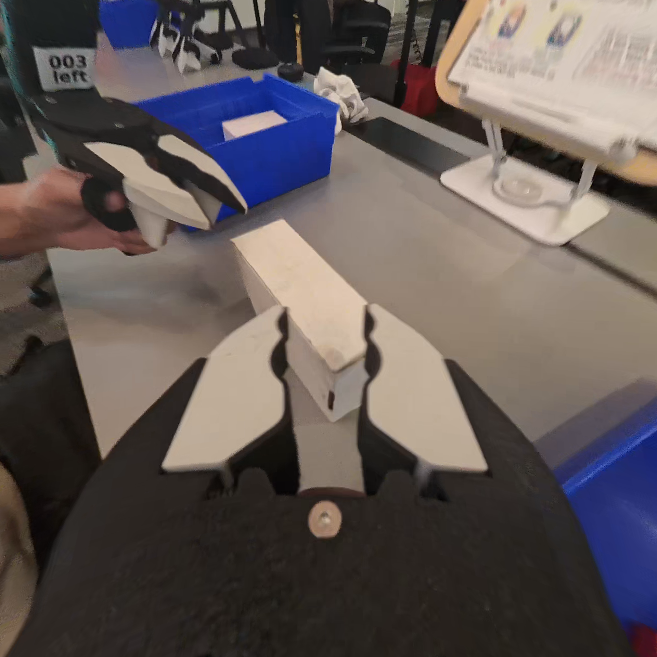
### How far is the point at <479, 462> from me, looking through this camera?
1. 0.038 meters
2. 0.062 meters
2

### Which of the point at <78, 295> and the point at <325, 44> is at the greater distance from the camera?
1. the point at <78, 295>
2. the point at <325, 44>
2

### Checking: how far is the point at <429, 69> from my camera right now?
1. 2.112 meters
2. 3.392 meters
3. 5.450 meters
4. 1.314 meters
1

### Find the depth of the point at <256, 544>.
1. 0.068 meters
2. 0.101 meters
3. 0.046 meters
3

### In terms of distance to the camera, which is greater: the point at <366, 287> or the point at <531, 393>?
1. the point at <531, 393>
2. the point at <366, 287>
2

